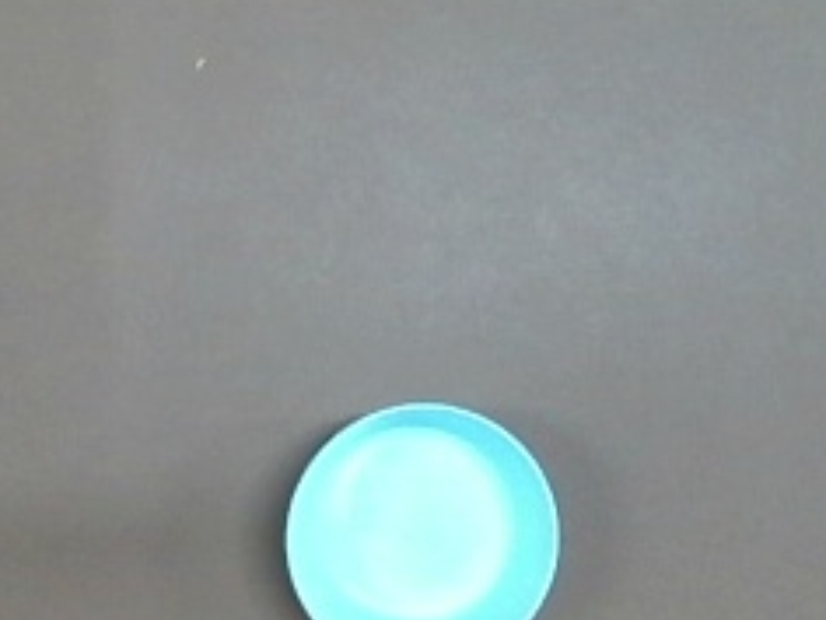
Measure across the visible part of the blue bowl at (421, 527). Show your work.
Real span ≈ 12.2 cm
Opposite edges: (288, 539), (558, 539)
Span in the image = 558 - 288 = 270 px
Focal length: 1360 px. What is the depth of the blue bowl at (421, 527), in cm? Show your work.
Distance from the camera = focal length × real span / span in the image = 1360 × 12.2 / 270 = 61.5 cm
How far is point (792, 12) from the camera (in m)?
0.614
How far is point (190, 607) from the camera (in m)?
0.645
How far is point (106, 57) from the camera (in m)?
0.619
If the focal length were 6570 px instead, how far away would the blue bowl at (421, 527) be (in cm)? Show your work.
Distance from the camera = focal length × real span / span in the image = 6570 × 12.2 / 270 = 296.9 cm
